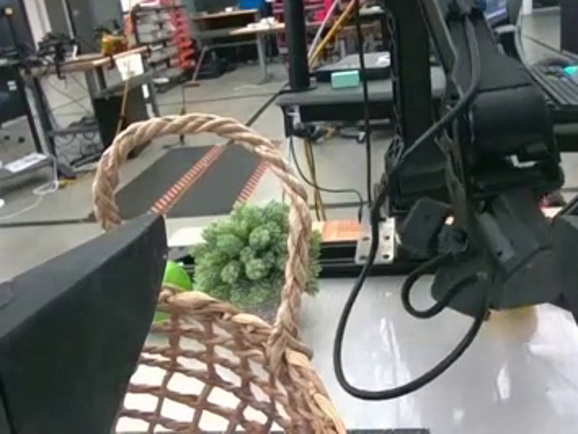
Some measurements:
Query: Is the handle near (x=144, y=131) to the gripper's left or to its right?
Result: Left.
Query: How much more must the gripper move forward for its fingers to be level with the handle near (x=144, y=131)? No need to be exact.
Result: 17 centimeters.
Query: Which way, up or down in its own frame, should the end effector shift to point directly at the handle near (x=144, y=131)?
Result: Down.
